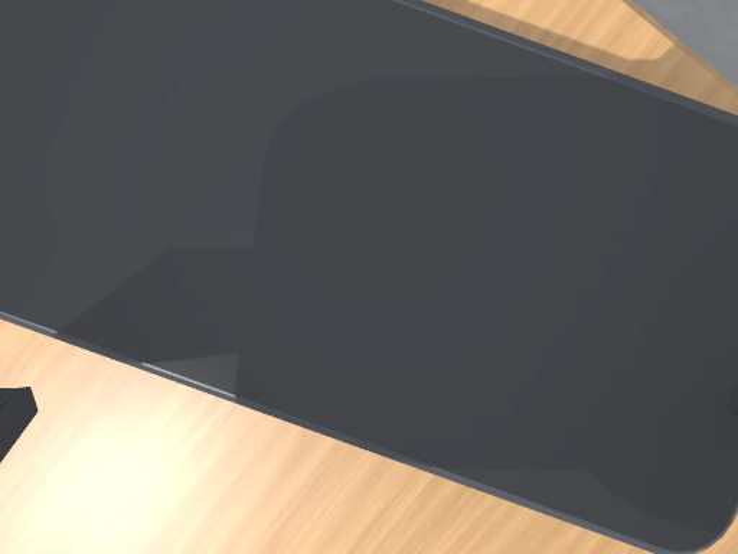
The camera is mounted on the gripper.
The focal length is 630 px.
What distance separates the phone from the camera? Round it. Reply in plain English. Depth: 4in.
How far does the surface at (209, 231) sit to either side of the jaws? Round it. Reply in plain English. 1in to the left to line up with the surface at (209, 231).
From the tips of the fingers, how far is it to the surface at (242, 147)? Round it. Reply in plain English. I'd put it at 2in.
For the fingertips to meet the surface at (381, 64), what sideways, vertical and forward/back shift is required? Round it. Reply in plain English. Move 0in to the right, 2in up and 1in forward.
